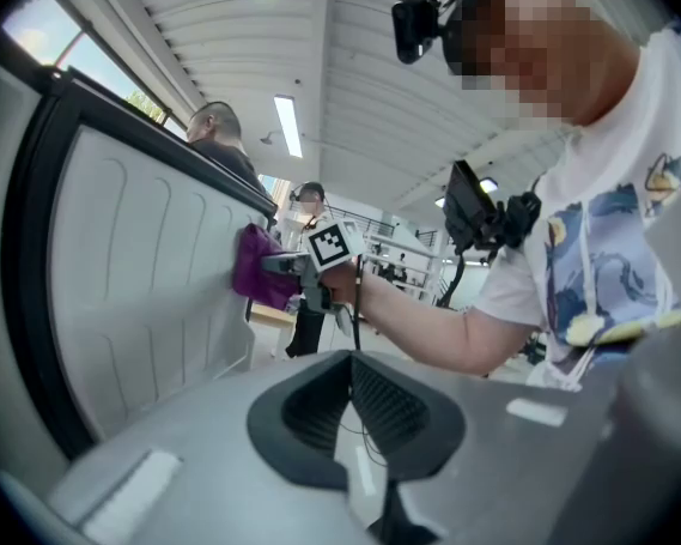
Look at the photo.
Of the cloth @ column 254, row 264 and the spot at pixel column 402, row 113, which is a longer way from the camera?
the spot at pixel column 402, row 113
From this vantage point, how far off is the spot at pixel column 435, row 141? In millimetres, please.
1677mm
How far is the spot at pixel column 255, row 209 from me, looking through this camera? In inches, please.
11.7in
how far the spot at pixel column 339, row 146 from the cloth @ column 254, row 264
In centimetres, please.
274.4cm
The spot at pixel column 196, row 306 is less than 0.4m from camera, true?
yes
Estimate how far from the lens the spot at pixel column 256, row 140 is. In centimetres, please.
260.0cm
